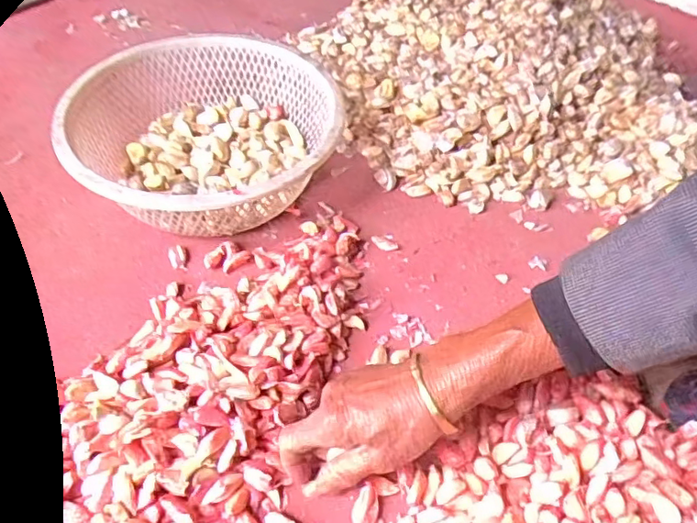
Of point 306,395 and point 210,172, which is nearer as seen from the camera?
point 306,395

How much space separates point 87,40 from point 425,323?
68.8cm

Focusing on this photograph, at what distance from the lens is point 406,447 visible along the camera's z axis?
367 millimetres

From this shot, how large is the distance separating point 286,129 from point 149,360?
31.7 cm

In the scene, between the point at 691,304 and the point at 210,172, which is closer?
the point at 691,304

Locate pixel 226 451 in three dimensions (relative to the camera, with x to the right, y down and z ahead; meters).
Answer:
(-0.087, 0.136, 0.407)

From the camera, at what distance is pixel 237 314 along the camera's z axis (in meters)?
0.49

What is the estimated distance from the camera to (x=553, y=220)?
2.010 ft

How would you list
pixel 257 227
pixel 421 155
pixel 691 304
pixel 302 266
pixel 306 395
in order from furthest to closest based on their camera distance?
1. pixel 421 155
2. pixel 257 227
3. pixel 302 266
4. pixel 306 395
5. pixel 691 304

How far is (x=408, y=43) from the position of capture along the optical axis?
2.530 feet

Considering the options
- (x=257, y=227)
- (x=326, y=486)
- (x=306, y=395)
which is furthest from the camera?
(x=257, y=227)

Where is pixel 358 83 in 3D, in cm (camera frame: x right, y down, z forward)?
(1.2, -22.7, 72.7)

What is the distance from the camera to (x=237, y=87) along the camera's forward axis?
697 millimetres

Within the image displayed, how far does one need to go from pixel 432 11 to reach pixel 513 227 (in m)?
0.37

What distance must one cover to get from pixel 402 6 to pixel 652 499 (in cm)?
69.6

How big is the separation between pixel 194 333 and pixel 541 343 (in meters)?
0.27

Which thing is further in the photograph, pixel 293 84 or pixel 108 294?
pixel 293 84

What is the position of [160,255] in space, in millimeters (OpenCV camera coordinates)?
(-190, -6, 574)

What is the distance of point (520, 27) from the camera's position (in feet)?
2.43

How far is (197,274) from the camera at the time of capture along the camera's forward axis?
558mm

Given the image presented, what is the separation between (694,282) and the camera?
30.2 centimetres

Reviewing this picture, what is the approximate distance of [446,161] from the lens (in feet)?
2.13

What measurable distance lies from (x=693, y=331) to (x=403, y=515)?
0.23m
